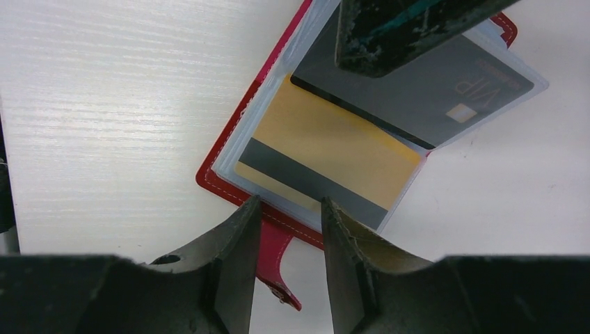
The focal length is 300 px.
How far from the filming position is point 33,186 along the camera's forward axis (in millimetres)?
132

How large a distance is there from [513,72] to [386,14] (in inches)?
3.17

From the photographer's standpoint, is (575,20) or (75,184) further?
(575,20)

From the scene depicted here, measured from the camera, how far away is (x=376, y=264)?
6.8 cm

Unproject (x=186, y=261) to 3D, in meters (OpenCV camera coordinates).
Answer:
(-0.025, 0.022, 0.070)

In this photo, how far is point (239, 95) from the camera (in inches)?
5.58

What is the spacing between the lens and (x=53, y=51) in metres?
0.121

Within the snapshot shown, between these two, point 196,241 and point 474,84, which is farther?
point 474,84

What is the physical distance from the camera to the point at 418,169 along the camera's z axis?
162 mm

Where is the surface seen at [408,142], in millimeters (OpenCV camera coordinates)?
(60, -13, 155)

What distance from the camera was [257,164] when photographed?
0.140 meters

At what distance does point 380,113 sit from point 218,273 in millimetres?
106

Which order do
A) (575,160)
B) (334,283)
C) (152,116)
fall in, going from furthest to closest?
(575,160)
(152,116)
(334,283)

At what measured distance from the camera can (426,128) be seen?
0.144 metres

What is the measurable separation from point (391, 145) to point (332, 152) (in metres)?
0.031

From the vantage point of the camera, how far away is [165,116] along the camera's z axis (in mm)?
137

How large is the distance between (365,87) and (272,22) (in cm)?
5.2

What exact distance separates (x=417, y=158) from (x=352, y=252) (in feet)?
0.319

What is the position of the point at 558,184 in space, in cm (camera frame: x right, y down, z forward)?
(18.0, 1.1, 20.2)

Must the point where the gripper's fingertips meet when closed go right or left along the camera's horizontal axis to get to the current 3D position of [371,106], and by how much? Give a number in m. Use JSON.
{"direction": "right", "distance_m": 0.037}

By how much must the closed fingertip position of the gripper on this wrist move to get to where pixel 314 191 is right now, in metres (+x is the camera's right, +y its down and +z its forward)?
(0.012, -0.005, 0.001)

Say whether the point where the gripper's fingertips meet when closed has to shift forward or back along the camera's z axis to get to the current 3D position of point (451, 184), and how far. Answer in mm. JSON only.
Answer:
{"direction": "forward", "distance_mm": 33}

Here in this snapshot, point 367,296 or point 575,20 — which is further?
point 575,20

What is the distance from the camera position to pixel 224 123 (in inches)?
5.65

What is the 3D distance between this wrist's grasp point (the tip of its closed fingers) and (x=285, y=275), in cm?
5.1

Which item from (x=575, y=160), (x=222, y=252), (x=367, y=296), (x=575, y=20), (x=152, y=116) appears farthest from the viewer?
(x=575, y=160)

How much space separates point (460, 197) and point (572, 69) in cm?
10.1
